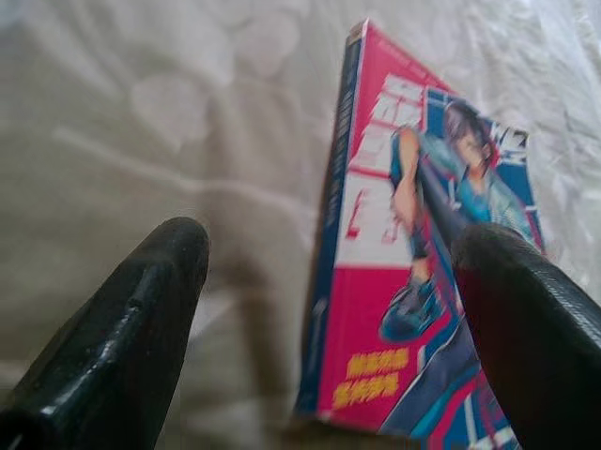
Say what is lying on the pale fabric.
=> A book with a colorful cover
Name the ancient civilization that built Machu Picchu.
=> The Inca
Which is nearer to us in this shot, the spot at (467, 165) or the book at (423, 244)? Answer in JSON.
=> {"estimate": "book at (423, 244)"}
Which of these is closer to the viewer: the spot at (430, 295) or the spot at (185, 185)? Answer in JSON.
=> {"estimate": "spot at (185, 185)"}
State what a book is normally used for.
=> Reading
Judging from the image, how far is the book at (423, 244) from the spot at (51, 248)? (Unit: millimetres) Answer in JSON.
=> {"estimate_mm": 140}
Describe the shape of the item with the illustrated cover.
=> It is a flat rectangle with straight edges and a thin spine.
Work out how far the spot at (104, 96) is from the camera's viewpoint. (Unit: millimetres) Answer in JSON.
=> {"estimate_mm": 117}
